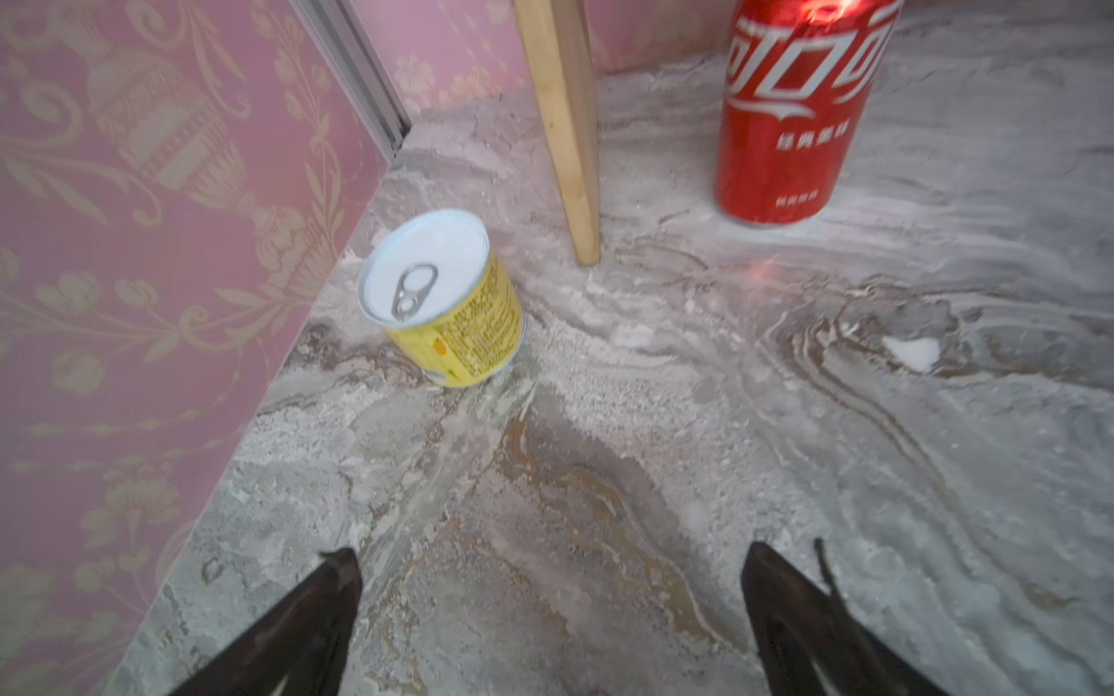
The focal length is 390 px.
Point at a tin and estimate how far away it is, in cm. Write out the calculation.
Pixel: (435, 288)
Edge pixels: (391, 233), (511, 358)
Apparent size = √((511 - 391)² + (358 - 233)²) = 173 px
Real size ≈ 9.5 cm
Depth = focal length × real size / apparent size = 390 × 9.5 / 173 = 21.4 cm
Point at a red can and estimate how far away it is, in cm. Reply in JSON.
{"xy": [806, 47], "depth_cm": 16.0}
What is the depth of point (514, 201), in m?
0.318
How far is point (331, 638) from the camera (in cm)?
8.3
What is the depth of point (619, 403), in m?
0.204
